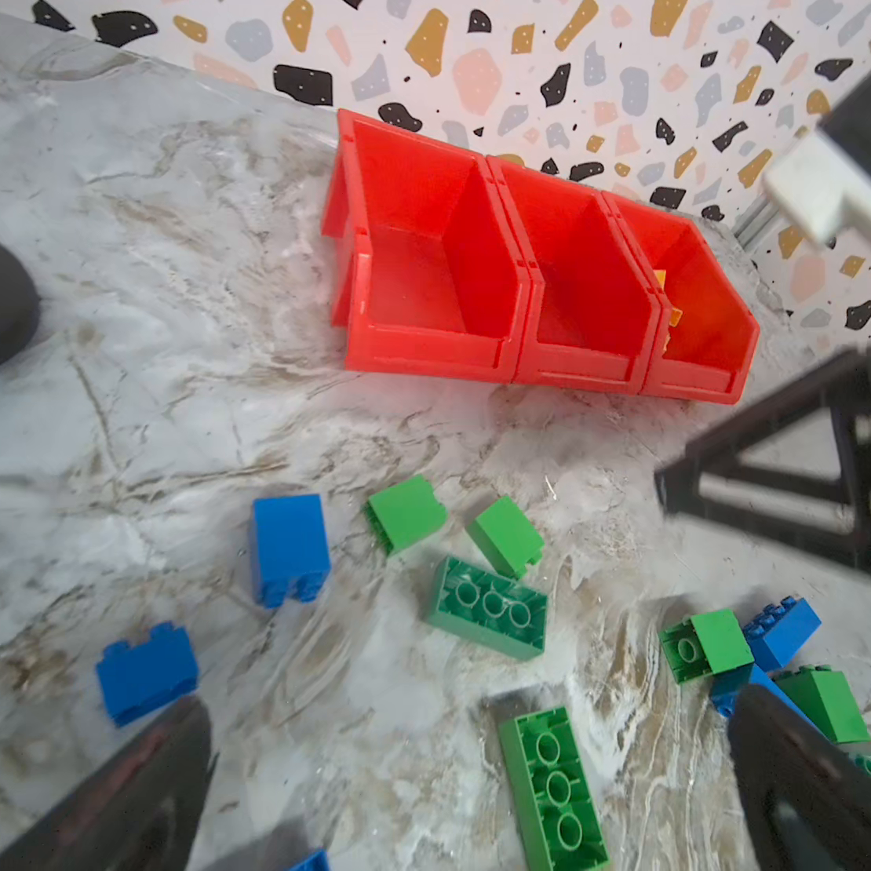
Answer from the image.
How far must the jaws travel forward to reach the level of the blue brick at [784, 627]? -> roughly 19.6 centimeters
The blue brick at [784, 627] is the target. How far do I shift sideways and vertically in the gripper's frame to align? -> 21.6 centimeters right and 18.3 centimeters down
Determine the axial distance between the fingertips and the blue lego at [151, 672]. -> roughly 8.1 centimeters
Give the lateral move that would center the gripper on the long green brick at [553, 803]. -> 4.2 centimeters right
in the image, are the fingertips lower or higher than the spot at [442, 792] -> higher
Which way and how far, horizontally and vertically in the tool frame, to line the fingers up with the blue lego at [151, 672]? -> 11.9 centimeters left and 8.1 centimeters down
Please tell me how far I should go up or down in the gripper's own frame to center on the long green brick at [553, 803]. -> 16.9 centimeters down
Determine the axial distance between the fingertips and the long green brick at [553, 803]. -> roughly 8.5 centimeters
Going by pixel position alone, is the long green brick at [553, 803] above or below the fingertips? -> below
